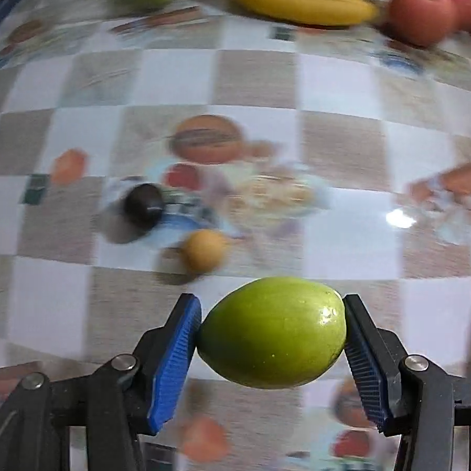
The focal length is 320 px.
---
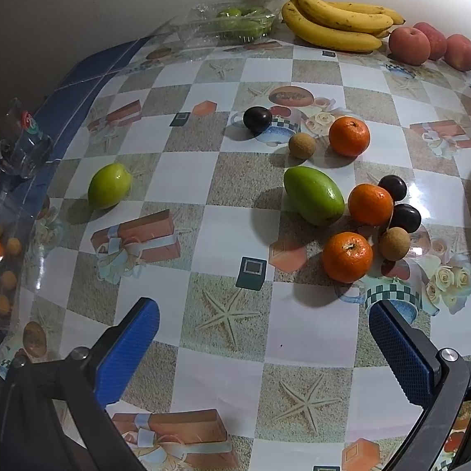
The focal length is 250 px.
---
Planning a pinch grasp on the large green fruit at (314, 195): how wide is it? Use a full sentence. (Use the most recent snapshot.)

The large green fruit at (314, 195) is approximately 37 mm in width.

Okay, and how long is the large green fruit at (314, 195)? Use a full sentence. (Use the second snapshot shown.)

The span of the large green fruit at (314, 195) along its longest direction is 56 mm.

